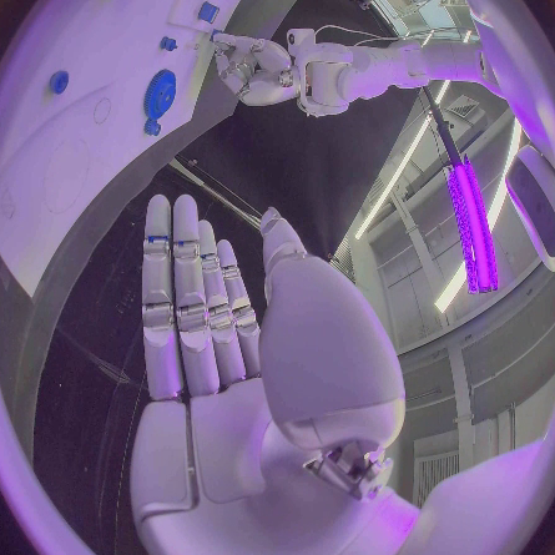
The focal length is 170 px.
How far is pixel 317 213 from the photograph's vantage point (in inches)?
48.80

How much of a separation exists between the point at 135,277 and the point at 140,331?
7.61 inches

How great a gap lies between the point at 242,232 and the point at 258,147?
475 millimetres

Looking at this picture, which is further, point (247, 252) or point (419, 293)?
point (419, 293)

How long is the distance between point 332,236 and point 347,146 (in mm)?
592

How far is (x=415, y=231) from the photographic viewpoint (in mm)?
1865

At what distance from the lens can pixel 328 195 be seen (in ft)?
3.89

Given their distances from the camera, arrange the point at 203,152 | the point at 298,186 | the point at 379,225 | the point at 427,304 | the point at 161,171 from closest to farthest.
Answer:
the point at 161,171, the point at 203,152, the point at 298,186, the point at 427,304, the point at 379,225

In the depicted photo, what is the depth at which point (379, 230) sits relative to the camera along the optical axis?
273.7 cm

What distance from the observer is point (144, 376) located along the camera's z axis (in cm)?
50.9

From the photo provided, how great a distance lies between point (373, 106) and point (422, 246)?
5.391 ft

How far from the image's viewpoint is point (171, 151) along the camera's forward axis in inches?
11.54

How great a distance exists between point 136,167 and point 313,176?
1.12 metres

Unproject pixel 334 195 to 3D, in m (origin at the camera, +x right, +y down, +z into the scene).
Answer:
(0.442, -0.508, 1.194)

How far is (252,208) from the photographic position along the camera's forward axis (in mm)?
1126

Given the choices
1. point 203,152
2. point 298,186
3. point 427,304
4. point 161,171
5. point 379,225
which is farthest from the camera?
point 379,225

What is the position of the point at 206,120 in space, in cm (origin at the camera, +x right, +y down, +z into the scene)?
(-20.9, -37.0, 38.6)

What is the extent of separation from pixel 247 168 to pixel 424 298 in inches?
101.09

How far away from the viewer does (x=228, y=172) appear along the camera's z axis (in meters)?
1.00

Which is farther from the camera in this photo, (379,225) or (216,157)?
(379,225)

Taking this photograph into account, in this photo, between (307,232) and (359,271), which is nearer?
(307,232)

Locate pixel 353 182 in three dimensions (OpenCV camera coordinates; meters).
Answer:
(0.599, -0.597, 1.165)

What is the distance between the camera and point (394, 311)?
2114 millimetres
